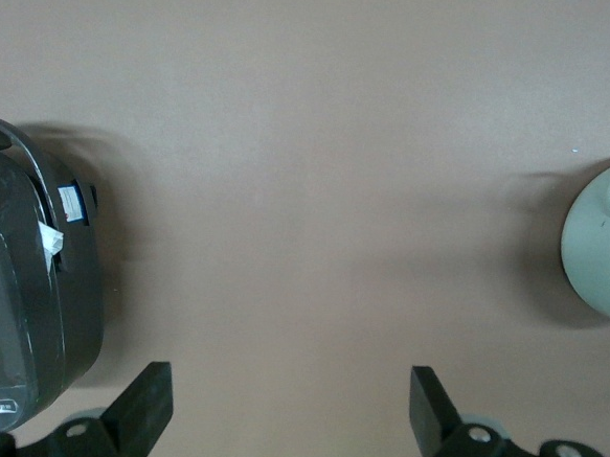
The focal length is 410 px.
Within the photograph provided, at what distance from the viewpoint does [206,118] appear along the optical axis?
59.6 cm

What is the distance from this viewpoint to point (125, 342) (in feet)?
2.148

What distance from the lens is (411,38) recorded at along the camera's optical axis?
569mm

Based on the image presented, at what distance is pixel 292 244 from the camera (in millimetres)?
620

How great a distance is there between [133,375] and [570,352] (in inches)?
27.96

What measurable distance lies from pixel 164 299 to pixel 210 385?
160 millimetres

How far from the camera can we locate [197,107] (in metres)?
0.594

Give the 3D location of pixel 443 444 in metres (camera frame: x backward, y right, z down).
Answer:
(-0.109, 0.038, 0.060)

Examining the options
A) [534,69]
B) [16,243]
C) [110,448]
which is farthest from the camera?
[534,69]

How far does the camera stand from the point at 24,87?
0.597 m

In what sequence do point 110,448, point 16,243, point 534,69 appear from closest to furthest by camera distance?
point 110,448, point 16,243, point 534,69

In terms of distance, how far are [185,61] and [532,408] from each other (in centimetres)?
76.7

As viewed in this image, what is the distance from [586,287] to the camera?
54.9 centimetres

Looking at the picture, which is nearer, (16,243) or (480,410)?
(16,243)

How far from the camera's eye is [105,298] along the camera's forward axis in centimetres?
64.3

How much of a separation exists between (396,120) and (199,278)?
381 mm

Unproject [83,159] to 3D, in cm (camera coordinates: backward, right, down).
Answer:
(-61.1, -33.0, -10.2)

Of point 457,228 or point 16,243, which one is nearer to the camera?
point 16,243

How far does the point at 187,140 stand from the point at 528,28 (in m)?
0.513

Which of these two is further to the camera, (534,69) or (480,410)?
(480,410)

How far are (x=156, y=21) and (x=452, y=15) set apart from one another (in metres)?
0.416

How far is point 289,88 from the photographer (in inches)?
23.05

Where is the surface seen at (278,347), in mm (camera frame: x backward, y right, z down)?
(-647, -42, 191)
